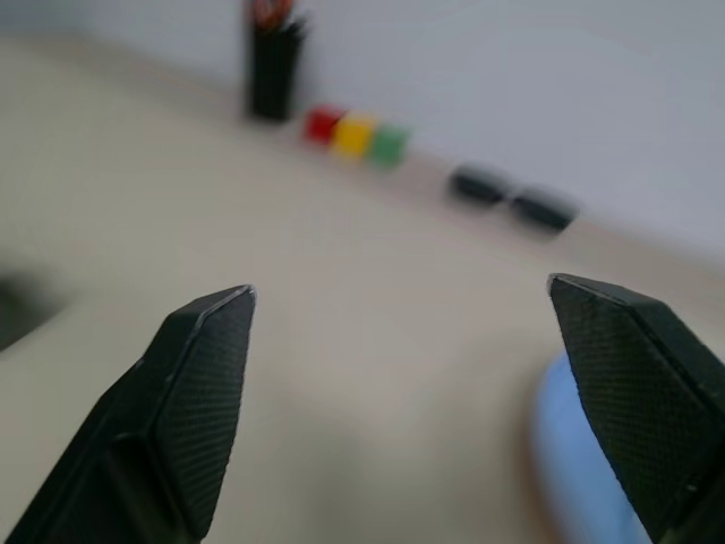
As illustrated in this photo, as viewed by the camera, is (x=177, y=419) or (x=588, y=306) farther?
(x=588, y=306)

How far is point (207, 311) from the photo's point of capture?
0.08 m

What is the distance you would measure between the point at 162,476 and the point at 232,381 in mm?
27

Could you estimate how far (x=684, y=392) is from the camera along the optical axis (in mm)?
61

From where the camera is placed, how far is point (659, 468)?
6.6cm

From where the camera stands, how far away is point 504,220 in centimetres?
51.6

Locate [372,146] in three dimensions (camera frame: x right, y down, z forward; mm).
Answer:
(18, -153, 548)

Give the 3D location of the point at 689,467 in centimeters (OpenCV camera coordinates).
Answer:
(4.6, 2.7, 6.1)

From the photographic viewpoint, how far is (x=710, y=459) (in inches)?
2.26

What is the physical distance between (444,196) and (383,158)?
0.09m

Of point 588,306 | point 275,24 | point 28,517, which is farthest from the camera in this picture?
point 275,24

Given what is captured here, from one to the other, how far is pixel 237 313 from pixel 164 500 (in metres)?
0.04

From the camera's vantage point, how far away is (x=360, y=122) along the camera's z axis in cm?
54.2

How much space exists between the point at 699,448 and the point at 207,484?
7.2 centimetres

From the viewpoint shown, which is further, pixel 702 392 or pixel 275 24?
pixel 275 24

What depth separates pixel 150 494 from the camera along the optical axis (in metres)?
0.06

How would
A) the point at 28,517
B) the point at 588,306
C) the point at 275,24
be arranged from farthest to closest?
the point at 275,24 > the point at 588,306 > the point at 28,517

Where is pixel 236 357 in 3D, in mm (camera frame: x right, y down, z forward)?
(-24, 17, 88)

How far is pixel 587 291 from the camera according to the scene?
0.09m

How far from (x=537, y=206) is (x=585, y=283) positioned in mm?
462

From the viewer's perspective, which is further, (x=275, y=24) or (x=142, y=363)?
(x=275, y=24)

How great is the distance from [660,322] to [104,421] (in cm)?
8.4

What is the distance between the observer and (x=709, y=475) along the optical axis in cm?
5.8
